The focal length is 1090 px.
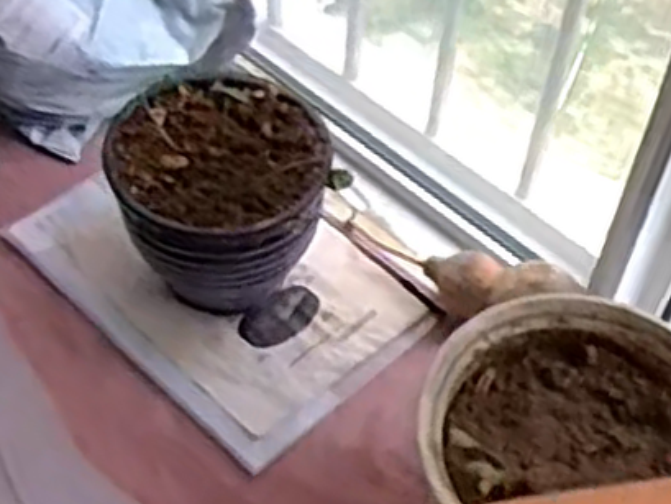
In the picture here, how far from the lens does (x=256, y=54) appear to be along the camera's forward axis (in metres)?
1.15

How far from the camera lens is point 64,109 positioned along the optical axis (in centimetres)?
109.8

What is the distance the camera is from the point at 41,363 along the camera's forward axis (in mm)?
949

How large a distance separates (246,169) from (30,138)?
1.030 feet

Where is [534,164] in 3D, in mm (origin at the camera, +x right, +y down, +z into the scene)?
(193, -84, 1065)

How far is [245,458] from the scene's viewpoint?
2.902ft

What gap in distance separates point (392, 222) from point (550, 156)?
16.5 cm

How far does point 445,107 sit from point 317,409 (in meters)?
0.37

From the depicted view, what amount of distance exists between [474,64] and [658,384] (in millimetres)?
417

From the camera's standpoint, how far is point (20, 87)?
107.6cm

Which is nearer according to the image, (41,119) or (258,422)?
(258,422)

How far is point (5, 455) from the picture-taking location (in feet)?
2.89

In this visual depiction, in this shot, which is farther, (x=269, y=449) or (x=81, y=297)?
(x=81, y=297)

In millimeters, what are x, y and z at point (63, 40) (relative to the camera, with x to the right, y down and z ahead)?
(-255, -197, 1049)

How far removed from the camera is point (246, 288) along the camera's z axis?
3.090ft

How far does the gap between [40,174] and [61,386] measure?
0.25m

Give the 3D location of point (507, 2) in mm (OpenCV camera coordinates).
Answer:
(160, -230, 1026)

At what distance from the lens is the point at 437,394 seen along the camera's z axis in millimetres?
730

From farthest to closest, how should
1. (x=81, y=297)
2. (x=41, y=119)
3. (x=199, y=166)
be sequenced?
(x=41, y=119) > (x=81, y=297) > (x=199, y=166)

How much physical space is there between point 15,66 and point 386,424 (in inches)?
19.28

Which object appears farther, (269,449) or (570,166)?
(570,166)

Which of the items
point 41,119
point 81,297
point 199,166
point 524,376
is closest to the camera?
point 524,376

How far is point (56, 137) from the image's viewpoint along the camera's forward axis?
111.2 centimetres
